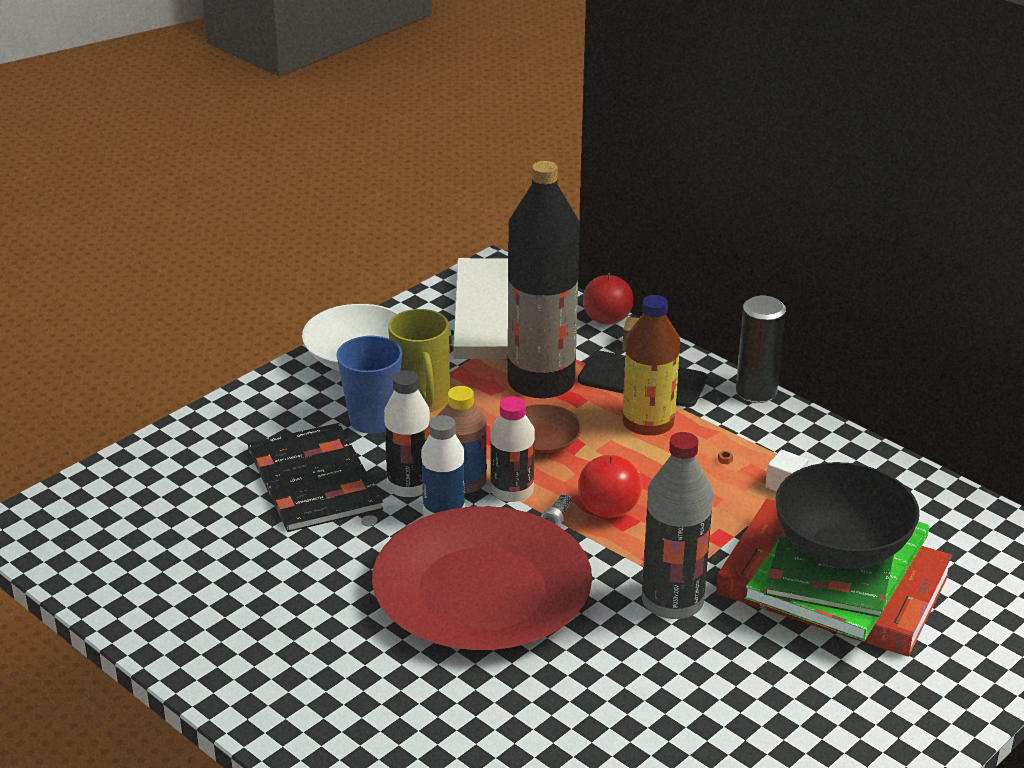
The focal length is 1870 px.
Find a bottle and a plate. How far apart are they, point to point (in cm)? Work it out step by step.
Bottle: pixel (542, 288), depth ≈ 230.0 cm
Plate: pixel (482, 578), depth ≈ 209.8 cm
Gap in the image plane ≈ 34.4 cm
Depth gap = 230.0 - 209.8 = 20.2 cm
Distance = √(gap in the image plane² + depth gap²) = √(34.4² + 20.2²) = 39.9 cm
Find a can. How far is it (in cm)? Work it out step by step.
Pixel: (760, 349)
Edges: (755, 402), (765, 296)
Size in the image = √((765 - 755)² + (402 - 296)²) = 106 px
Real size ≈ 14.0 cm
Distance = focal length · real size / size in the image = 1870 · 14.0 / 106 = 247.0 cm
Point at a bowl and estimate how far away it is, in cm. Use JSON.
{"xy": [553, 427], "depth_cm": 233.5}
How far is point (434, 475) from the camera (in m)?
2.144
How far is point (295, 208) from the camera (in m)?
4.338
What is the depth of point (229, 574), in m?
2.107
